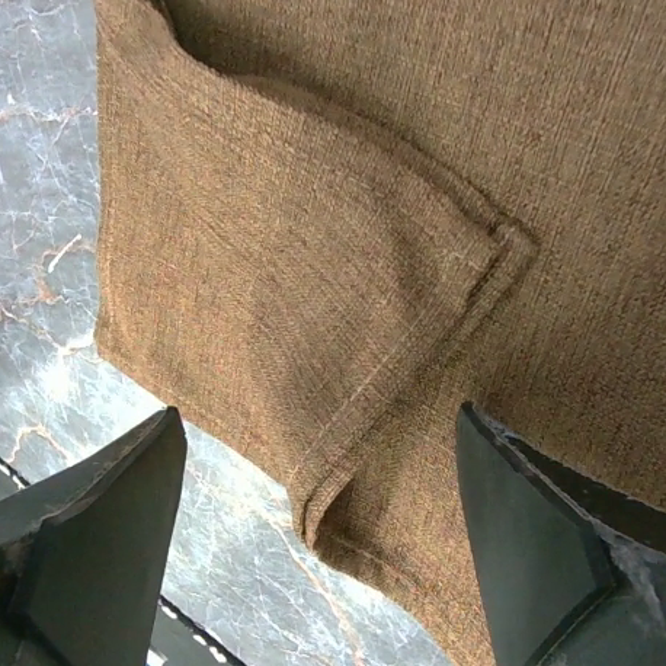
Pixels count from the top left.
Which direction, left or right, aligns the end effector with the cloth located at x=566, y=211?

right

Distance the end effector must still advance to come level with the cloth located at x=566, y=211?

0.020 meters

